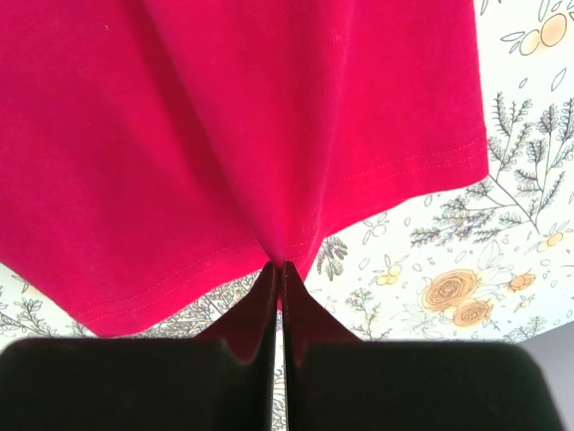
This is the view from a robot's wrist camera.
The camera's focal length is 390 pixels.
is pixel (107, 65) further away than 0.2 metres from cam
Nope
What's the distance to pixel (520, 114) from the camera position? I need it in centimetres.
Somewhere near 18.0 centimetres.
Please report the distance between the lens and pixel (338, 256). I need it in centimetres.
The camera is 21.3 centimetres from pixel (338, 256).
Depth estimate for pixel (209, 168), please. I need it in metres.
Roughly 0.154 metres from the viewpoint.
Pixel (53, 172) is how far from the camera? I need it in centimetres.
About 14.3 centimetres.
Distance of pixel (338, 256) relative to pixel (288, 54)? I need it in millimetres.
That's roughly 118 millimetres.
